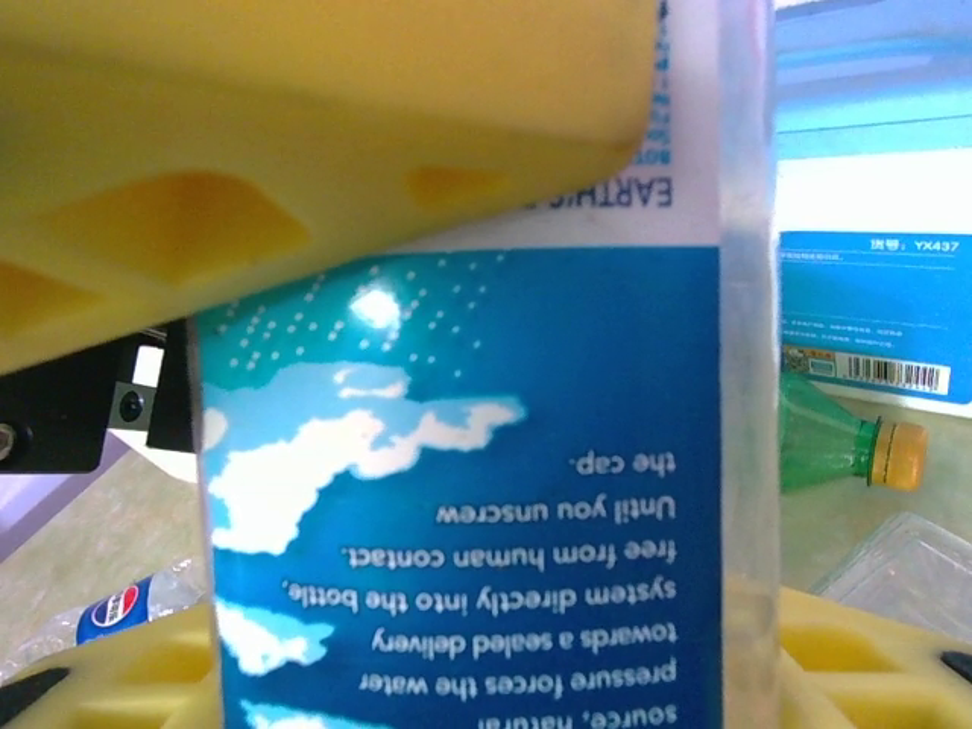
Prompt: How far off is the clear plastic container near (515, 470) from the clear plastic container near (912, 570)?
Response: Approximately 28.5 cm.

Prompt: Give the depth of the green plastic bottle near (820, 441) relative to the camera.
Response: Approximately 26.4 cm.

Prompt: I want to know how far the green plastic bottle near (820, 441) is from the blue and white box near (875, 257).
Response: Approximately 8.3 cm.

